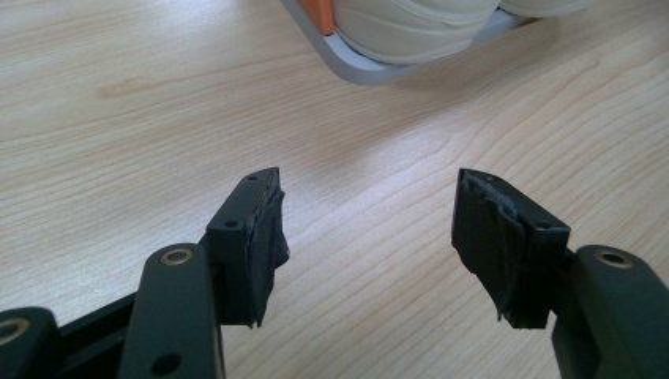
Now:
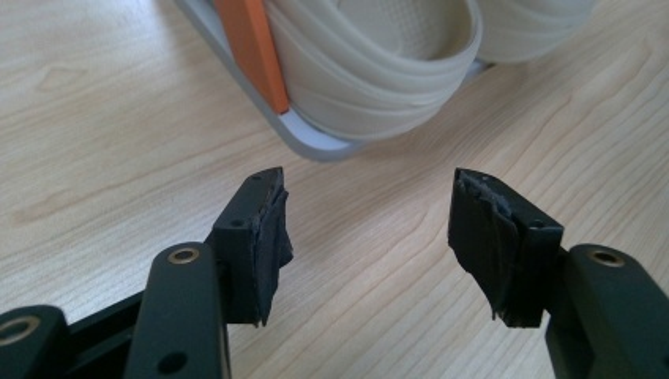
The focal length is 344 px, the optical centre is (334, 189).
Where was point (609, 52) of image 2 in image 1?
[644, 26]
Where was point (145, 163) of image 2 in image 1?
[206, 65]
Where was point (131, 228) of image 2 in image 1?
[191, 113]
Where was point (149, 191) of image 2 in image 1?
[207, 87]
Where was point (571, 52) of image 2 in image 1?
[605, 22]
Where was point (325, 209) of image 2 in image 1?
[358, 122]
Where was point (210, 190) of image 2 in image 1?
[259, 93]
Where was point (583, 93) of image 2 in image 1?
[611, 59]
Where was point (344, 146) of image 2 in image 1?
[380, 68]
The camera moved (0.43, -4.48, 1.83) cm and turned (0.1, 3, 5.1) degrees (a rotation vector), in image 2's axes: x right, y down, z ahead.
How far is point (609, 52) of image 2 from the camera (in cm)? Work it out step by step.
Same point in image 1: (644, 26)
Lens distortion: small
Corrected for the turn = (644, 26) rotated by (-0.1, -3, -5.1) degrees = (598, 9)
Parallax in y = 9 - 52 = -43 px
Pixels from centre = 9 - 189 = -180 px
Depth = (focal length * move down - pixels from centre * move ahead) / parallax = (344 * (-4.48) - (-180) * 1.83) / (-43) = (-1541.12 - (-329.4)) / (-43) = -1211.72 / (-43) = 28.2 cm
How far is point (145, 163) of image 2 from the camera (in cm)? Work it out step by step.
Same point in image 1: (206, 65)
Lens distortion: small
Corrected for the turn = (206, 65) rotated by (-0.1, -3, -5.1) degrees = (174, 76)
Parallax in y = 76 - 163 = -87 px
Pixels from centre = 76 - 189 = -113 px
Depth = (focal length * move down - pixels from centre * move ahead) / parallax = (344 * (-4.48) - (-113) * 1.83) / (-87) = (-1541.12 - (-206.79)) / (-87) = -1334.33 / (-87) = 15.3 cm
